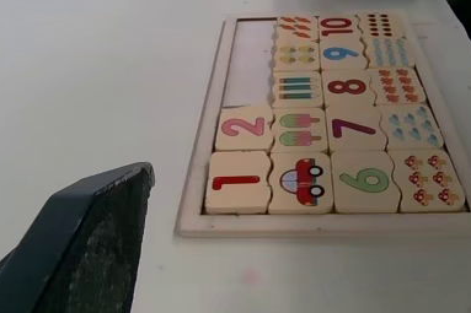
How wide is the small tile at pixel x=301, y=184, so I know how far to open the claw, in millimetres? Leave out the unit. 27
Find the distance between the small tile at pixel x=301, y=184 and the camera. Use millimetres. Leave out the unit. 215
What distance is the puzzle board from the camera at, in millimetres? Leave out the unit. 241
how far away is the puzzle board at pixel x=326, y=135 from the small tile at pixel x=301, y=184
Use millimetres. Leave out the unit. 36
